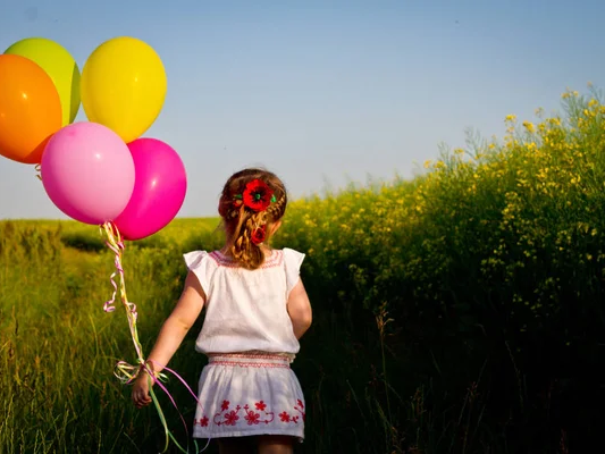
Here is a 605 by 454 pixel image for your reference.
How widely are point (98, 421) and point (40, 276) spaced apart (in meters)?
3.98

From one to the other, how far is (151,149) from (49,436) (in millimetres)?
1542

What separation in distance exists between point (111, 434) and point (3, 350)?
3.80ft

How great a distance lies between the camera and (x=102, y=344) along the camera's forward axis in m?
5.08

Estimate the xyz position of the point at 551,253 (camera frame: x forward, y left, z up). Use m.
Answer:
(3.60, -1.27, -0.14)

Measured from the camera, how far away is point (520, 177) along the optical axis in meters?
4.24

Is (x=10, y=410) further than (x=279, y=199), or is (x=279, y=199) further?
(x=10, y=410)

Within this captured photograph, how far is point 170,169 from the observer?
2.90 metres

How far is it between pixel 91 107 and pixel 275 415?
1483mm

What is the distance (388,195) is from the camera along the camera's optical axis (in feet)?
22.2

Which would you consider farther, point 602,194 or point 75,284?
point 75,284

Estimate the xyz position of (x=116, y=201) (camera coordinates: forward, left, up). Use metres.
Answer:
(2.72, 0.72, 0.10)

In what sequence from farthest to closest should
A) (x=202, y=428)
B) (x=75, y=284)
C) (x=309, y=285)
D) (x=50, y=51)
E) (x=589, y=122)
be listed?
(x=75, y=284) → (x=309, y=285) → (x=589, y=122) → (x=50, y=51) → (x=202, y=428)

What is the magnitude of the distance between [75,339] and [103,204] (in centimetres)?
236

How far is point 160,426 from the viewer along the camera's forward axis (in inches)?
146

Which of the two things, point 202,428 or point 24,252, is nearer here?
point 202,428

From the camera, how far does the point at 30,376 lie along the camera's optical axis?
3694 mm

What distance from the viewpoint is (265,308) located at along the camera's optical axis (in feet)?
8.53

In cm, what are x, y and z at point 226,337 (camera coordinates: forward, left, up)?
(258, 28, -41)

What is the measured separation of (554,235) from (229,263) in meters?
1.81

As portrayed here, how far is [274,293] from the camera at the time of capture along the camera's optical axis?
2623 millimetres

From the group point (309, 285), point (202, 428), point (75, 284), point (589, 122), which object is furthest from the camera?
point (75, 284)

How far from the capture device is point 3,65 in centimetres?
285
